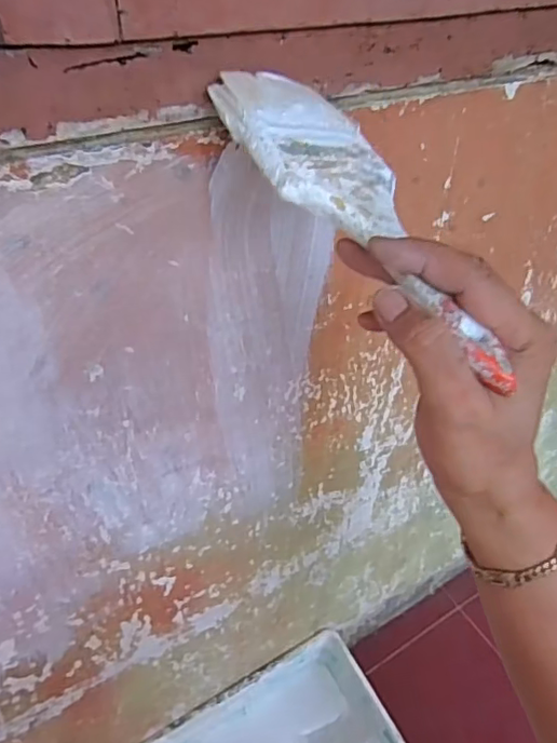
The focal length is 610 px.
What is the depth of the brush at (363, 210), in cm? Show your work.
Edge pixels: (208, 89), (513, 372)
Physical size parallel to the image plane ≈ 19.9 cm
Size in pixels = sqrt((513 - 208)^2 + (372 - 89)^2) = 416 px
Distance from the camera = focal length * physical size / size in pixels = 610 * 19.9 / 416 = 29.2 cm
